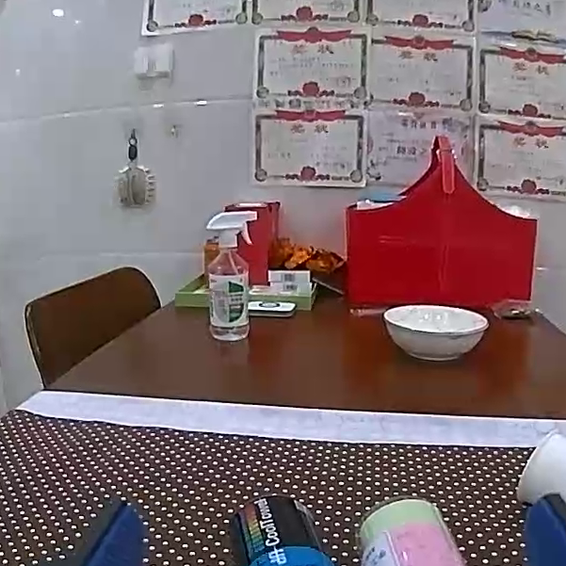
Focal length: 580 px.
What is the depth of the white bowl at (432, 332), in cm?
81.2
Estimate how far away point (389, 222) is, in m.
1.09
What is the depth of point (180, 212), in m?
1.29
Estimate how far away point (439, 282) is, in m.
1.11
